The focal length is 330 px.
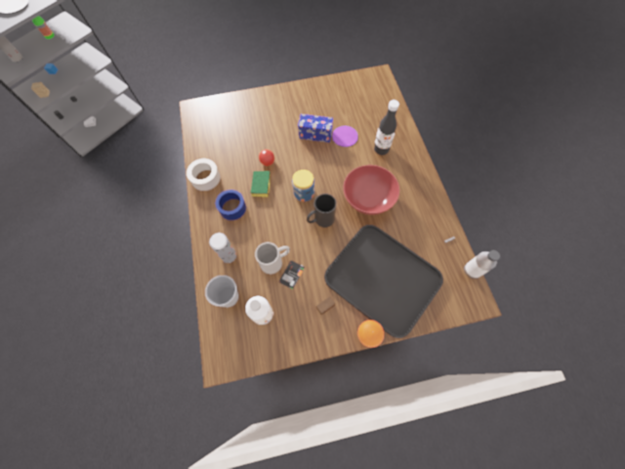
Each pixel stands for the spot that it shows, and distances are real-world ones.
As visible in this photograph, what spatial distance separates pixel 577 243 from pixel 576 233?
0.067 metres

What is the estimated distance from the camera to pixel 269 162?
1.230 m

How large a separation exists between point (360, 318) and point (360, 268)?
16.2 centimetres

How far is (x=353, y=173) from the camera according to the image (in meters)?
1.179

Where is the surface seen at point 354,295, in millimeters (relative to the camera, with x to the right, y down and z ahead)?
(133, 195, 1056)

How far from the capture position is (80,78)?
1.886 metres

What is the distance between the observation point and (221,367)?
3.210 feet

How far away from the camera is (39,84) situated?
178.6 cm

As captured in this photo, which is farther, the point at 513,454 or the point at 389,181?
the point at 513,454

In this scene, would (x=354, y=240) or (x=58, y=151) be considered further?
(x=58, y=151)

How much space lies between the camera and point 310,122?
125.2cm

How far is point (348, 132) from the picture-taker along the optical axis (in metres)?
1.319

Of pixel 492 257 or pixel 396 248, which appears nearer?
pixel 492 257

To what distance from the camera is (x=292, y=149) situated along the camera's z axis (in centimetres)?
129.4

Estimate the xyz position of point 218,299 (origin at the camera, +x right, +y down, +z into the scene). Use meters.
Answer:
(-0.300, 0.207, 1.051)

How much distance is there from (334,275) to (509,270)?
121.9 centimetres

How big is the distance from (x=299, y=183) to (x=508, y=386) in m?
0.824
